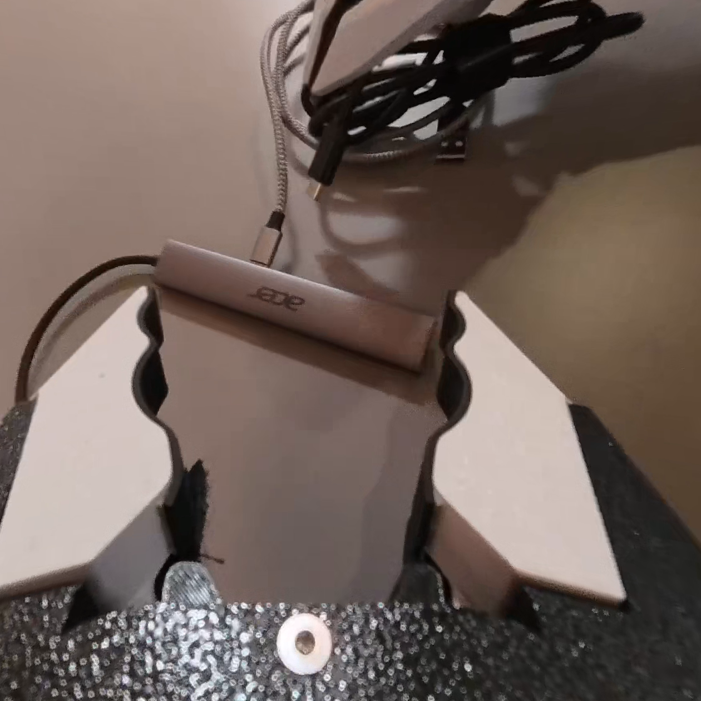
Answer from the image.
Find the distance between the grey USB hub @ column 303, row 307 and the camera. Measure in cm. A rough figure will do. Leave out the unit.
17
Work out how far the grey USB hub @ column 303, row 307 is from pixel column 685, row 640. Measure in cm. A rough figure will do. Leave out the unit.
14
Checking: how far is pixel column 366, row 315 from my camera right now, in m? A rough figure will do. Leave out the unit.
0.17
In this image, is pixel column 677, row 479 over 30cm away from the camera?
no
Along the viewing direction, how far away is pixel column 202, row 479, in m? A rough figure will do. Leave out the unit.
0.16
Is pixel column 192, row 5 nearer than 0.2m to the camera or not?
no
